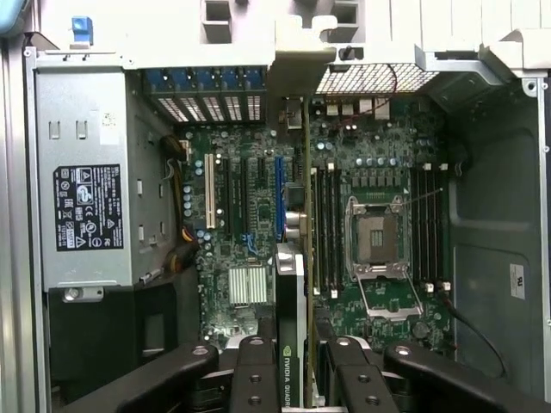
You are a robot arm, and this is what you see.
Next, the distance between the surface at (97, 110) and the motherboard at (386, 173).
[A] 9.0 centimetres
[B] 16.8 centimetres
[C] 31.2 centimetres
[C] 31.2 centimetres
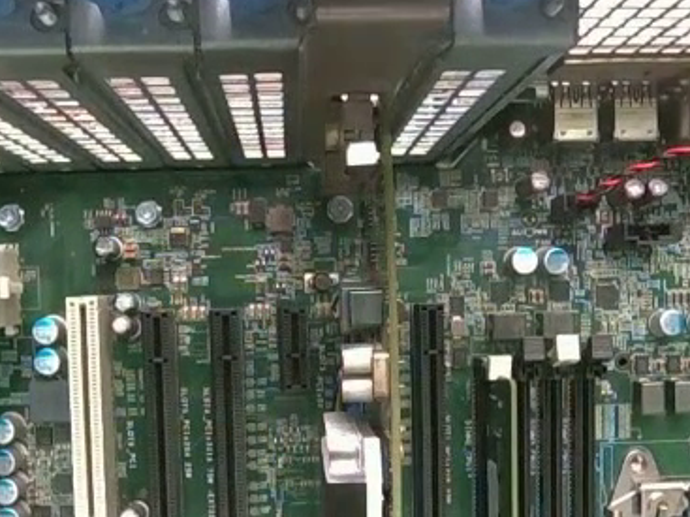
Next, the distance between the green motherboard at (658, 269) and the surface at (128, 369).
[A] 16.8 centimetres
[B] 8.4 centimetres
[A] 16.8 centimetres
